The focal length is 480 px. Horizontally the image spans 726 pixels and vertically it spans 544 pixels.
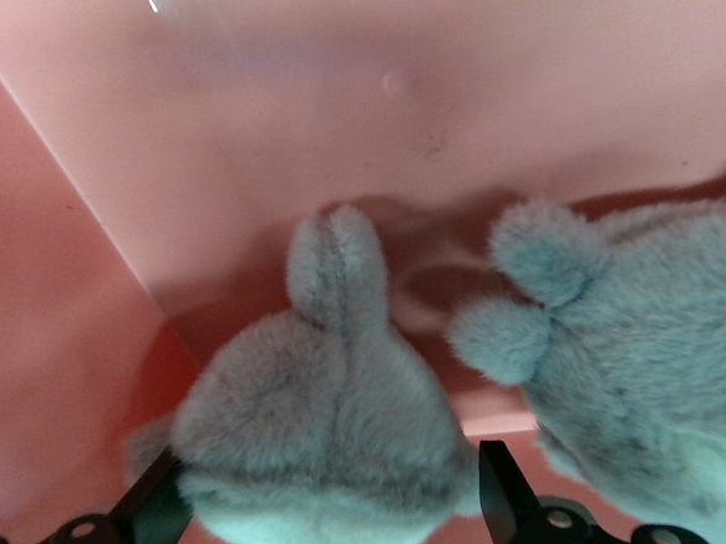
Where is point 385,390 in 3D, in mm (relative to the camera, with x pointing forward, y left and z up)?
(134, -6, -33)

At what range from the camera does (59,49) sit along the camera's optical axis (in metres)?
0.128

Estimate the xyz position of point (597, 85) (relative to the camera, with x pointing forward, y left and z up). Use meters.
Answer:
(0.116, -0.057, 0.045)

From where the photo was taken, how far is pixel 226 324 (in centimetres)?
18.2

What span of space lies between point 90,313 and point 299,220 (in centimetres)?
7.6

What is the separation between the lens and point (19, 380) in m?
0.134

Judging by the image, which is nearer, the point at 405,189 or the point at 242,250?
the point at 405,189

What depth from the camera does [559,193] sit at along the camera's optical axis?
0.439 ft

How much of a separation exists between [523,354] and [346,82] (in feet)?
0.269

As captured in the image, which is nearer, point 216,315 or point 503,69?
point 503,69

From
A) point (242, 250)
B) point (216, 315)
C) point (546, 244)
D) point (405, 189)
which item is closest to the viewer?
point (546, 244)

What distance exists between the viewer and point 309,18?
11.5cm

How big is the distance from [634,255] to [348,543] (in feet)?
0.330

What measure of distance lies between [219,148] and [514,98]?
3.21 inches

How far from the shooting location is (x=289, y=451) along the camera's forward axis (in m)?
0.124

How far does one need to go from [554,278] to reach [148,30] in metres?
0.117

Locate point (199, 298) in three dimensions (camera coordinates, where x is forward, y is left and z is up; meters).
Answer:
(0.175, 0.059, -0.010)

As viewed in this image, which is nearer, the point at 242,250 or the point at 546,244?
the point at 546,244

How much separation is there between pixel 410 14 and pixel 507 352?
85mm

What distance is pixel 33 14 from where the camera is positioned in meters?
0.123

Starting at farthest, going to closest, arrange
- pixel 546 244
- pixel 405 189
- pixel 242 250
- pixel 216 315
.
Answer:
pixel 216 315, pixel 242 250, pixel 405 189, pixel 546 244

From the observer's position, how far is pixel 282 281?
0.166 meters

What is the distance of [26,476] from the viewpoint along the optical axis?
133 mm
